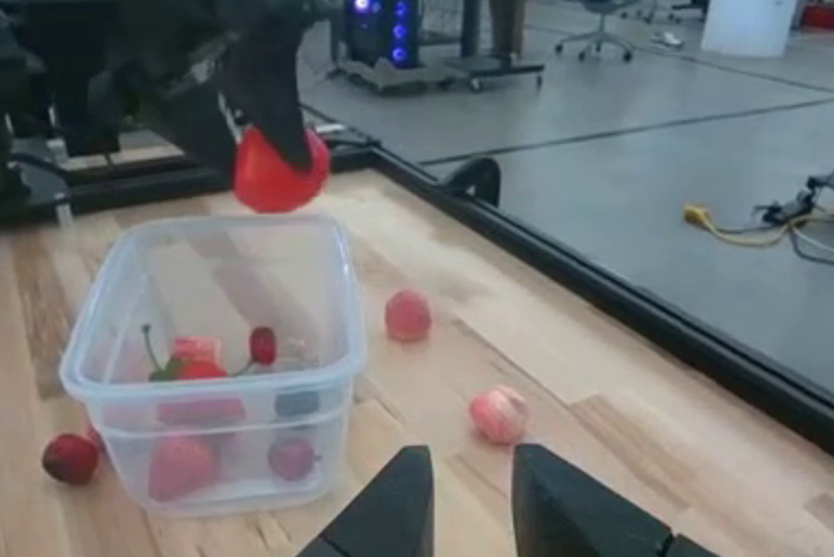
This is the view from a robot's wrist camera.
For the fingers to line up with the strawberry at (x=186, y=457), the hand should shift 102 mm left.
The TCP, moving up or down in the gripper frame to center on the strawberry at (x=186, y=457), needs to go 91 mm down.
